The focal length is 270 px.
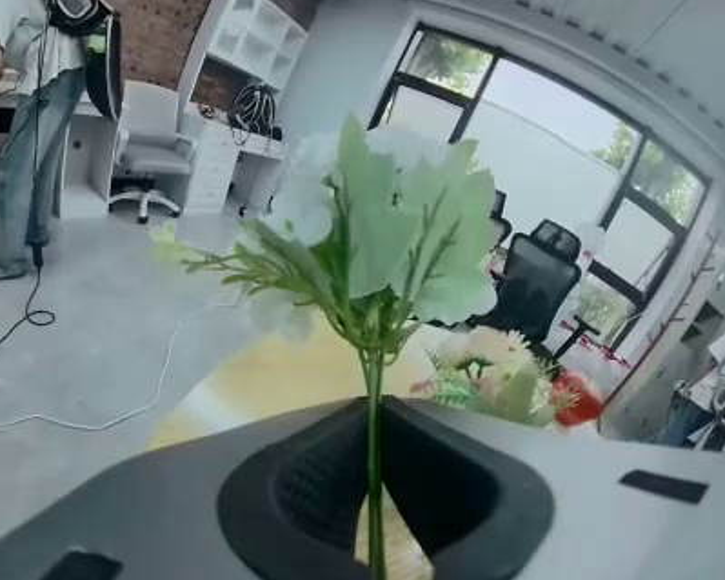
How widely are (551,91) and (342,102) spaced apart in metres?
2.169

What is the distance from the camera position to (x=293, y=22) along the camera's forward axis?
1.890 meters

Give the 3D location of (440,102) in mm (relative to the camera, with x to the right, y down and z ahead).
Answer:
(807, -1948, 2414)

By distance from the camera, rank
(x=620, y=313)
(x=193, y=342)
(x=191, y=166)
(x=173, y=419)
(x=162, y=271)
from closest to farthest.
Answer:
(x=173, y=419), (x=193, y=342), (x=162, y=271), (x=191, y=166), (x=620, y=313)

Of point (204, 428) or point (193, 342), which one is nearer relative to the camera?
point (204, 428)

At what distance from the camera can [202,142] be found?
5.512ft

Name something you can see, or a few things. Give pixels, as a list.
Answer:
- person [26,82]

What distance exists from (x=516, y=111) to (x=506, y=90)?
259 mm

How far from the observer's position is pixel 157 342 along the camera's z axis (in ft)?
3.327

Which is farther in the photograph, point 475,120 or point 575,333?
point 475,120

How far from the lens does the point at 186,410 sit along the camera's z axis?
0.190m

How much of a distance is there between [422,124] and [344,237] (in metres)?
3.058

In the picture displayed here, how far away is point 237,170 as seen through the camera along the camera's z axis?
8.563ft

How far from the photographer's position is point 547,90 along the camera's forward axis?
198.9 cm

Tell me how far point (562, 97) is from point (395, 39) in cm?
180.1

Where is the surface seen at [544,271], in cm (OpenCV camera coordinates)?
(114.7, -10.0, 152.9)

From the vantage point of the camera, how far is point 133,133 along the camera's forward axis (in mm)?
1416

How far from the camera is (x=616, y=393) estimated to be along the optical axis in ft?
4.688
